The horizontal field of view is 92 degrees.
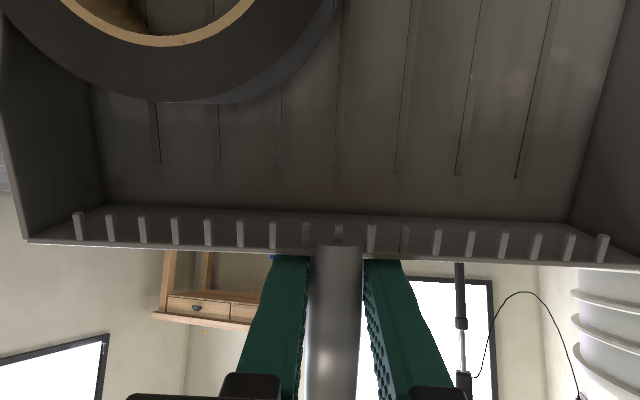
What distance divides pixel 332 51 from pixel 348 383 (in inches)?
5.63

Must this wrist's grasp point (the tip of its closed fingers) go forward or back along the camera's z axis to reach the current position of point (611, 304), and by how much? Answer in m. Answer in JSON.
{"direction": "forward", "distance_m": 0.035}

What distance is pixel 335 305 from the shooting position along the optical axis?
120 mm

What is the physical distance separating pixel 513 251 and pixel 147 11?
0.19 m

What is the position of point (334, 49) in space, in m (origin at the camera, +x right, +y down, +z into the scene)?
(0.007, -0.068, 0.141)

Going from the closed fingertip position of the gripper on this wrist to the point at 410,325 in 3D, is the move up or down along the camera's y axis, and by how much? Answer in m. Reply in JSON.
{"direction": "down", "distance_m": 0.018}

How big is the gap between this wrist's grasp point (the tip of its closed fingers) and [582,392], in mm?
2093

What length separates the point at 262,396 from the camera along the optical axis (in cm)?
6.5

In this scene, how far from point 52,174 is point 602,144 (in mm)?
241

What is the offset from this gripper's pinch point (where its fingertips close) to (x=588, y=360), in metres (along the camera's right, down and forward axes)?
(0.194, 0.102, 0.068)

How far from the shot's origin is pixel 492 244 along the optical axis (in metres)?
0.13

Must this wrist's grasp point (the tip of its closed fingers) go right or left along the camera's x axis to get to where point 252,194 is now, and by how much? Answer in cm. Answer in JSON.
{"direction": "left", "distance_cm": 4.2}

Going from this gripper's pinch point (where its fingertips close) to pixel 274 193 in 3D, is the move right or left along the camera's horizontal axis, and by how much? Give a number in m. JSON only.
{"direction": "left", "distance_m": 0.031}

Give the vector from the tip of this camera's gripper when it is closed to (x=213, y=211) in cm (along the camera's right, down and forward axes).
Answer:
(-6.2, -1.2, -0.8)

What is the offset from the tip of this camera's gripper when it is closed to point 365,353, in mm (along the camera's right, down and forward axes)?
(357, 1213, 2340)

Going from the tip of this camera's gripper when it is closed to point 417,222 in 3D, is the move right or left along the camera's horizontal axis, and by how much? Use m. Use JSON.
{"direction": "right", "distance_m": 0.041}

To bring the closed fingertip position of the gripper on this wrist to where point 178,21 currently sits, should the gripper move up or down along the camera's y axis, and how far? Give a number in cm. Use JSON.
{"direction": "up", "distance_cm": 9.8}

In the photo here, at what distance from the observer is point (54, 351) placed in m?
2.04

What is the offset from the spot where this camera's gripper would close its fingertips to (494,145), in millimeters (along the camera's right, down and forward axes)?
(77, -44, -15)

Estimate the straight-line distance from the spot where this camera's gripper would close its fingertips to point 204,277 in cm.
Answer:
320.2
